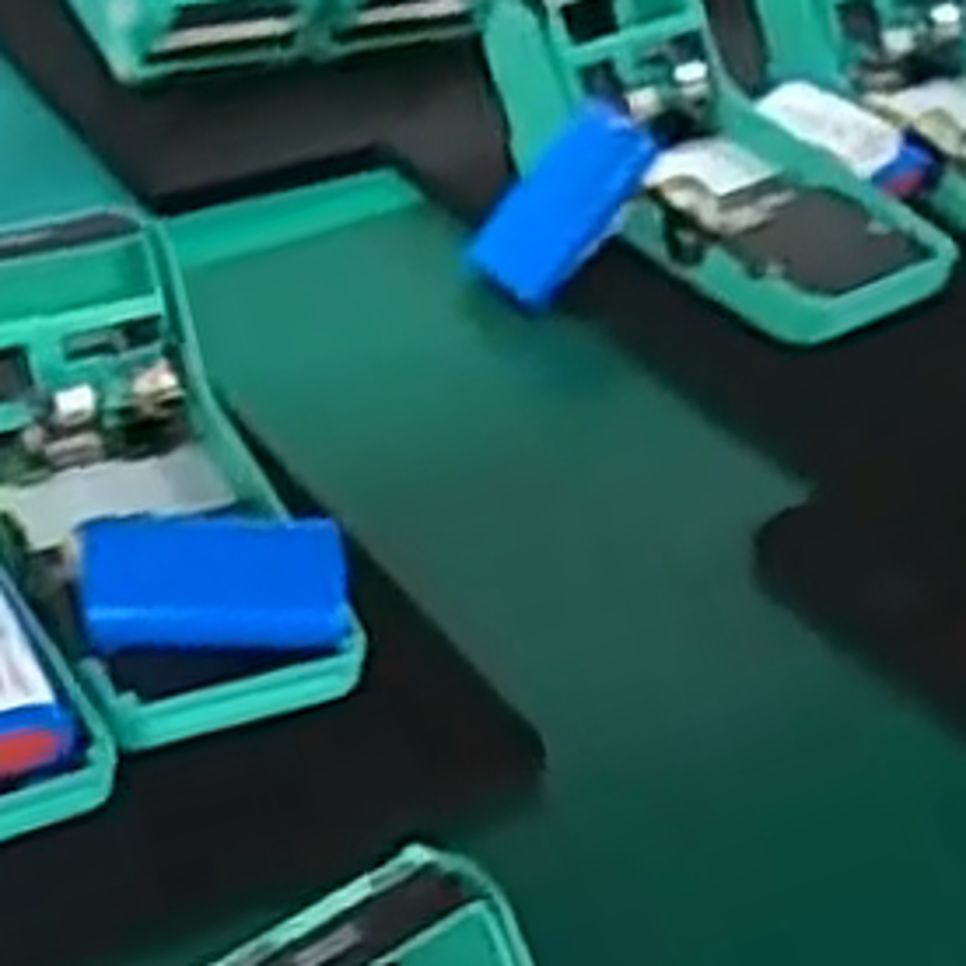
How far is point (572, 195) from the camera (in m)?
0.754
